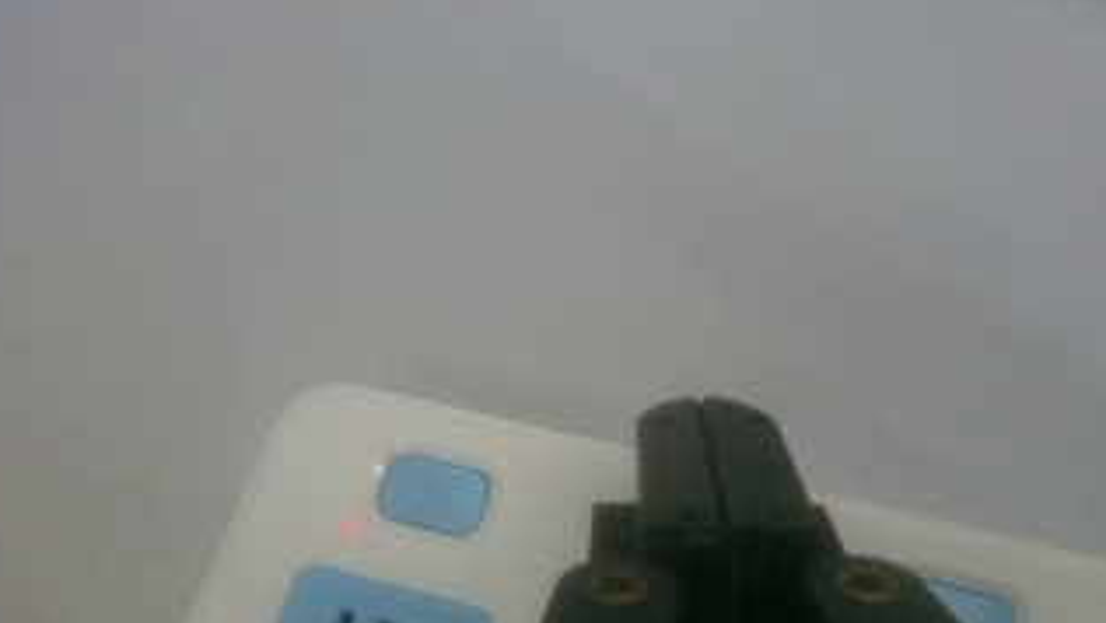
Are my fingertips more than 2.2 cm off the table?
Yes

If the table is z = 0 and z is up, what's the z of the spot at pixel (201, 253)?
Approximately 0.0 cm

